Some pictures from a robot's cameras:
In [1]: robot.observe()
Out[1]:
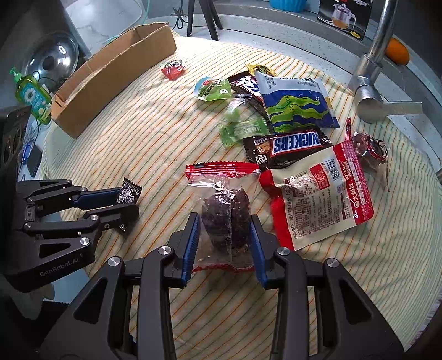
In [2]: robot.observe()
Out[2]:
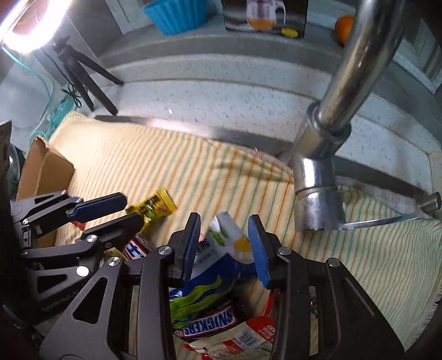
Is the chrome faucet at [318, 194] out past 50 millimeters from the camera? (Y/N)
Y
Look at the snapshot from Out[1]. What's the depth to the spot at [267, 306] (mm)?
108 millimeters
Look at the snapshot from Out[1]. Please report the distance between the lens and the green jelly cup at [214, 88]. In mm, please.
174 millimeters
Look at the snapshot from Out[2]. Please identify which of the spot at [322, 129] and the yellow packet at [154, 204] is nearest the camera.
The spot at [322, 129]
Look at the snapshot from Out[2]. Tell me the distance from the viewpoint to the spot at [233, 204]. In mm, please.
154 millimeters
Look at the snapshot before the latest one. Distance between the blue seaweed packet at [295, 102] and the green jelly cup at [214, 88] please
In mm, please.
91 millimeters
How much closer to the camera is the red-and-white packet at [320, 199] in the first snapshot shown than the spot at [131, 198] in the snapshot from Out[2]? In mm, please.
49 millimeters
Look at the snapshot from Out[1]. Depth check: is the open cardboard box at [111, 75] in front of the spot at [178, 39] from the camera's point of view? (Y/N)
Y
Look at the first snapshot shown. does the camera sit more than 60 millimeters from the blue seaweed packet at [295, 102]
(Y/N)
Y
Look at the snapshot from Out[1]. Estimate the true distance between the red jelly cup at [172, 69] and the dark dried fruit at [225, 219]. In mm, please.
228 millimeters
